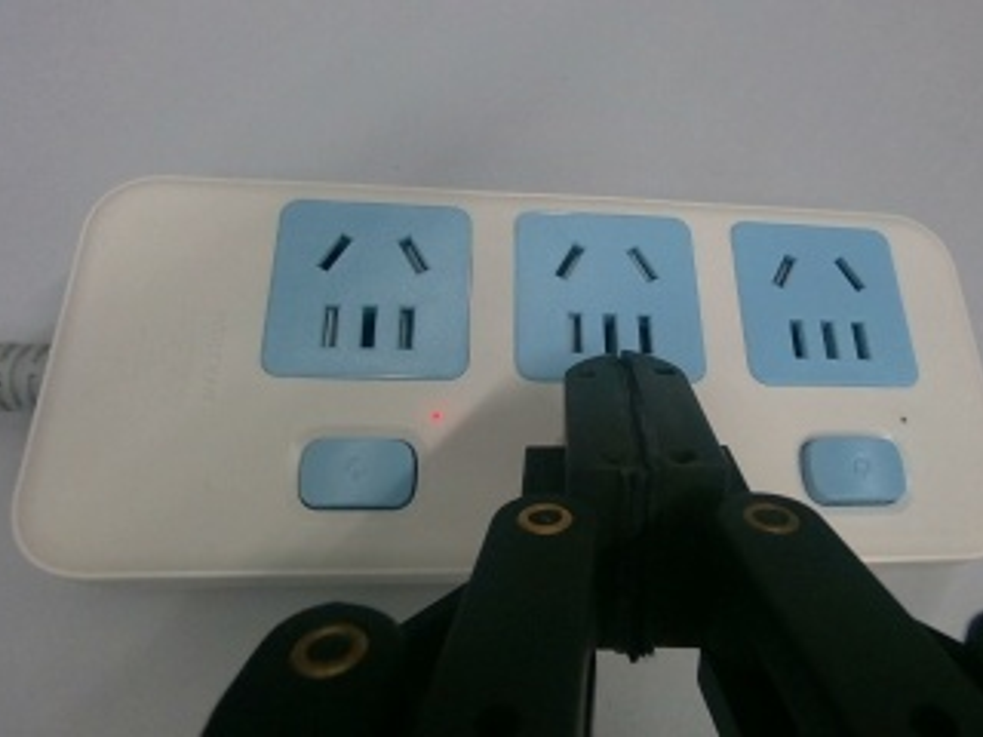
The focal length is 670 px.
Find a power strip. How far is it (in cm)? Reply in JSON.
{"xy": [327, 333], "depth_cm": 11.4}
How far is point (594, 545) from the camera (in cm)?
6.8
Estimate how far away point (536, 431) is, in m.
0.113
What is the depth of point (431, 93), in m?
0.172
